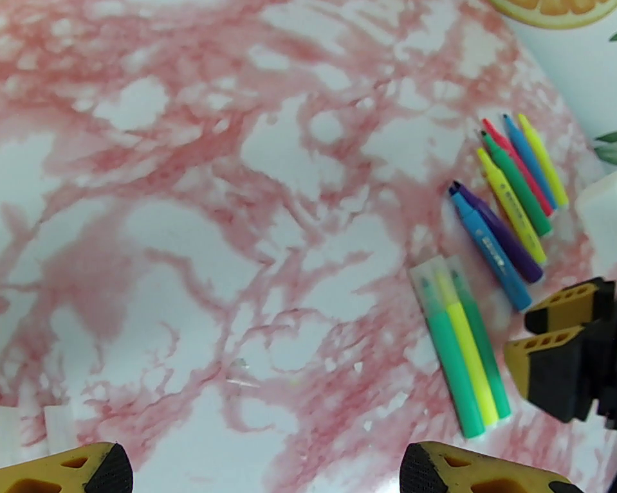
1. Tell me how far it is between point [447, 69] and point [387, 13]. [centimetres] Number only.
8.8
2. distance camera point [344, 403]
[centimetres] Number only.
24.3
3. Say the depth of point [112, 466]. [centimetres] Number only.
7.8
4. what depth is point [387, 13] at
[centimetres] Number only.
41.5
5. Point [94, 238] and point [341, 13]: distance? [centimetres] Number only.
31.4
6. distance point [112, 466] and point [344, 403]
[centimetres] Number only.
18.2
